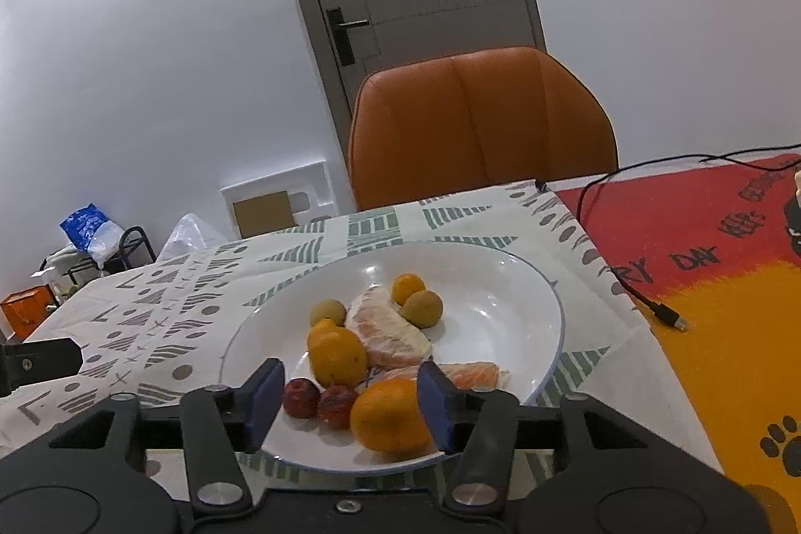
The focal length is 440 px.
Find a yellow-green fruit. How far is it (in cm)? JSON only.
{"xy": [421, 310], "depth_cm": 28.3}
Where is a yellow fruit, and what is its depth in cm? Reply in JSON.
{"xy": [337, 354], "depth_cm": 24.2}
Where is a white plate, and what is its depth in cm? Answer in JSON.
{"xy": [502, 312], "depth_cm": 26.1}
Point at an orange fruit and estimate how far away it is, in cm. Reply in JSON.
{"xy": [386, 420], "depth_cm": 18.8}
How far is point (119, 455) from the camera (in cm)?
6.2
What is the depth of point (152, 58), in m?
1.515
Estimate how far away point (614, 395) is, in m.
0.190
